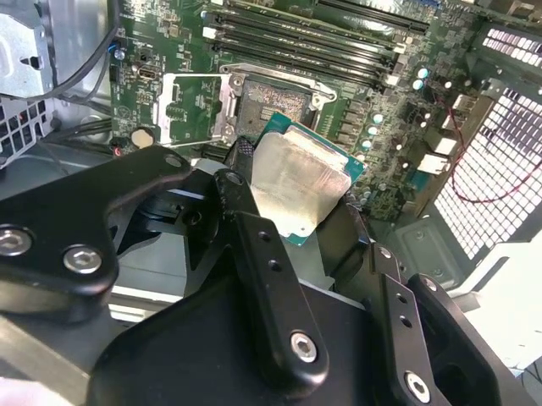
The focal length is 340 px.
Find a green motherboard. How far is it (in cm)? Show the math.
Position in the image: (366, 72)
Endpoints: (114, 110), (467, 110)
Apparent span = 467 − 114 = 353 px
True span ≈ 30.9 cm
Depth = focal length × true span / apparent span = 340 × 30.9 / 353 = 29.8 cm
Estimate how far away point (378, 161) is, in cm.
32.8
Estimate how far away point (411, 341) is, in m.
0.078
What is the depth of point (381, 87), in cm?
27.6
